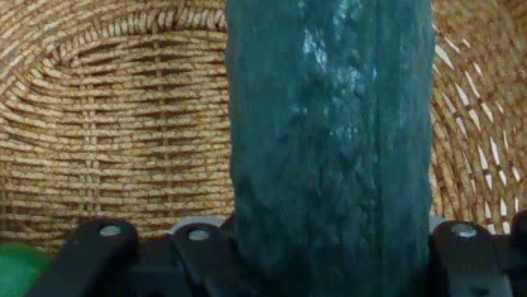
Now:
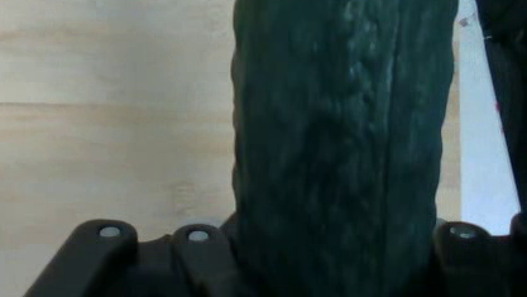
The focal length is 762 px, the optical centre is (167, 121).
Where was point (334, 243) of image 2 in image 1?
moved
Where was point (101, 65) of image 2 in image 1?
out of view
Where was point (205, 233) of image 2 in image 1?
on the gripper
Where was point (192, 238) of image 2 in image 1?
on the gripper
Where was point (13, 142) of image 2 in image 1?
out of view
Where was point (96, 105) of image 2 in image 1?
out of view
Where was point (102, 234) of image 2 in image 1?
on the gripper
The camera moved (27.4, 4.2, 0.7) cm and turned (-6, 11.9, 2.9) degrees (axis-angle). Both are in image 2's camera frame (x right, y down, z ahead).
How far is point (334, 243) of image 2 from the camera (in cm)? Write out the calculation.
Same point in image 1: it moved, so can't triangulate
Estimated depth ≈ 12.2 cm
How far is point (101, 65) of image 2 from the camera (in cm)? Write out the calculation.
Same point in image 1: out of view, so can't triangulate
Estimated depth ≈ 25.1 cm
